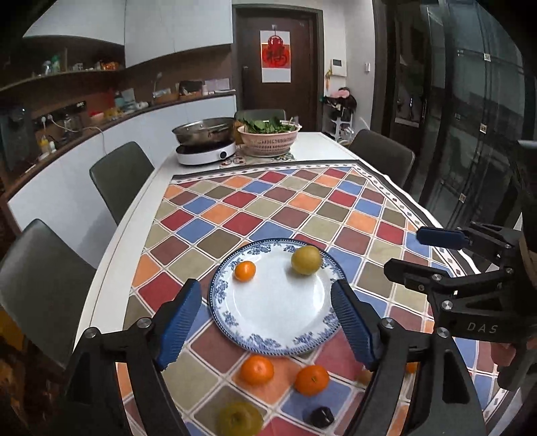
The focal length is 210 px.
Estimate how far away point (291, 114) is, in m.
2.15
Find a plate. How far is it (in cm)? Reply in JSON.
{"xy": [269, 321], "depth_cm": 27.2}
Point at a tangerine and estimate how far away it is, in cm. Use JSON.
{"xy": [245, 270], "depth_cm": 31.8}
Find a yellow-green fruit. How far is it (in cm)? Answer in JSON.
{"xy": [305, 260], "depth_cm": 31.2}
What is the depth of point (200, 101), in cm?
152.1
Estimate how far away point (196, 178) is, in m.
0.65
